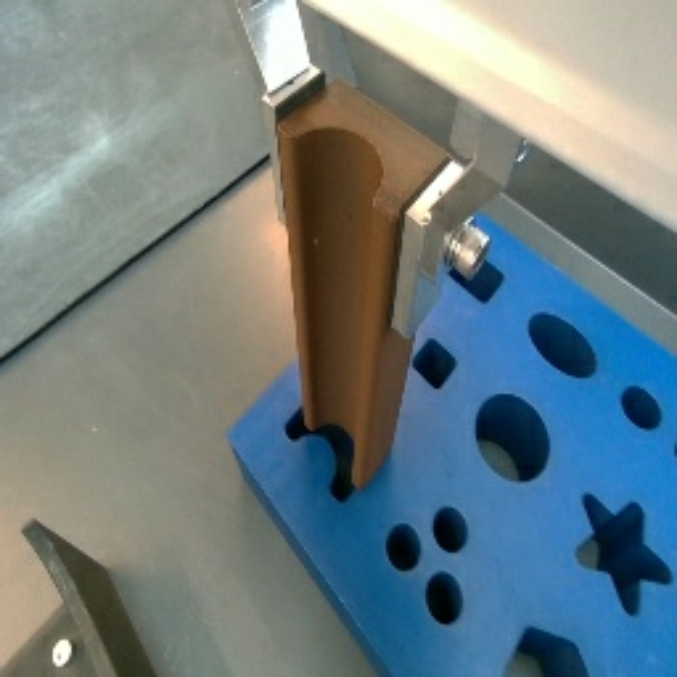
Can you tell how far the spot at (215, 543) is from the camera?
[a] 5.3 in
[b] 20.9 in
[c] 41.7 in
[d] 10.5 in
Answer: d
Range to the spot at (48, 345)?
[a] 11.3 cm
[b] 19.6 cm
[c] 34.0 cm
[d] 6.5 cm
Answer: c
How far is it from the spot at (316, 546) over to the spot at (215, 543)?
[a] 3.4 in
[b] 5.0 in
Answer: a
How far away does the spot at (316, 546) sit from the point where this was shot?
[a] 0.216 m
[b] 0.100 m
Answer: a
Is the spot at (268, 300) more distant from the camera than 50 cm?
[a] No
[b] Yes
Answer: a
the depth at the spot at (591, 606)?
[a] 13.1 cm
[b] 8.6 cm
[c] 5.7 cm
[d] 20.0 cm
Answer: d
